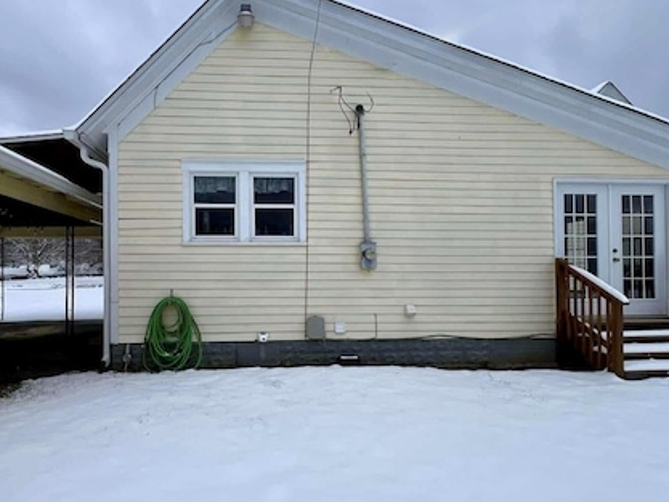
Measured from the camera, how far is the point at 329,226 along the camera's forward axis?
6060 millimetres

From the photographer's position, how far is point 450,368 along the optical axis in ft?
19.9

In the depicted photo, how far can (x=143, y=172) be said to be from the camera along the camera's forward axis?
225 inches

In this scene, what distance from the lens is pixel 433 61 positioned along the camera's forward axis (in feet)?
20.8

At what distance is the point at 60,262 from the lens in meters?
49.8

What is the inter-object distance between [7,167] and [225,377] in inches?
130

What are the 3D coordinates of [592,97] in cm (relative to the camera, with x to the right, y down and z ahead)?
(319, -190, 634)

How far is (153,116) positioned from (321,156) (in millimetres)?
2134

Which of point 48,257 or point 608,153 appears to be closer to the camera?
point 608,153

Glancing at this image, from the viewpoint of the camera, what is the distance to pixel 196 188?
5862 millimetres

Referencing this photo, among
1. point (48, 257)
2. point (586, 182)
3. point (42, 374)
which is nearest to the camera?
point (42, 374)

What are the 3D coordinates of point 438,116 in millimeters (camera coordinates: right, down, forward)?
(1320, -1725, 6375)

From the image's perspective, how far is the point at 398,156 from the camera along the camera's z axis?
6242 millimetres

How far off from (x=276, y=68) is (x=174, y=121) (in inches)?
57.4

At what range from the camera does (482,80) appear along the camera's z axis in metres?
6.41

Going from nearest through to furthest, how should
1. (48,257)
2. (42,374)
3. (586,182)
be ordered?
1. (42,374)
2. (586,182)
3. (48,257)

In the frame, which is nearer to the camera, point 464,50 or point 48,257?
point 464,50

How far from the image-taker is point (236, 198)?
5912mm

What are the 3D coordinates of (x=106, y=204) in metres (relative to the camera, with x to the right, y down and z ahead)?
(-2.81, -0.57, 5.68)

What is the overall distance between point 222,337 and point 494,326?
3489 millimetres

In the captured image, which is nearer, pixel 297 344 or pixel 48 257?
pixel 297 344

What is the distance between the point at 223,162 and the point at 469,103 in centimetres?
325

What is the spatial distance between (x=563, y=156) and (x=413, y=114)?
2058mm
